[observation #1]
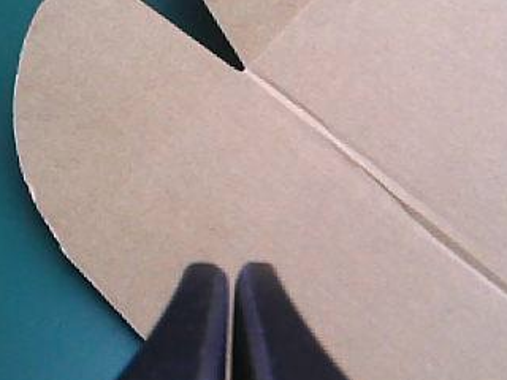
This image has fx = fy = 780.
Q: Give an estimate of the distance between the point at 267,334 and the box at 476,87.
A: ~21.5 cm.
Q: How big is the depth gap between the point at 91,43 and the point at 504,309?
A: ~6.2 cm.
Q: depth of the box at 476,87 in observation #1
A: ~28.9 cm.
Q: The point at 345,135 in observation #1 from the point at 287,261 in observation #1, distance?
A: ~5.2 cm.
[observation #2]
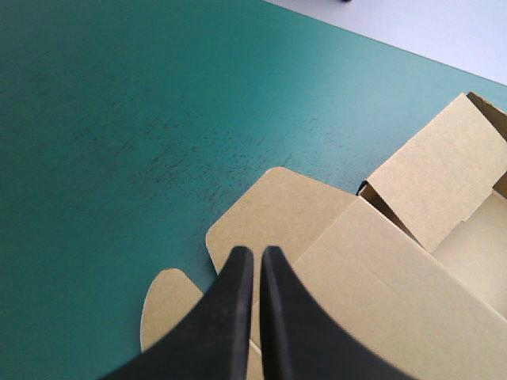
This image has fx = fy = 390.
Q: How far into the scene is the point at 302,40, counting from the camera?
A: ~67.3 cm.
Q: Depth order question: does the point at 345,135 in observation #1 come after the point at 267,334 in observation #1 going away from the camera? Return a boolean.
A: True
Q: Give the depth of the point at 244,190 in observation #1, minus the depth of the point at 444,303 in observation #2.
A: -6.6 cm.
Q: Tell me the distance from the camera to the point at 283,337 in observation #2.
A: ~7.3 cm.
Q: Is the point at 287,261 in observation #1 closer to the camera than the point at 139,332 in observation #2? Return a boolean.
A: True
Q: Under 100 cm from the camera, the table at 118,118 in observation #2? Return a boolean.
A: True
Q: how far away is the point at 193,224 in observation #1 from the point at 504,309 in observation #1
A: ~11.0 cm.
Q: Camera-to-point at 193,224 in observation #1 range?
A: ~29.1 cm.
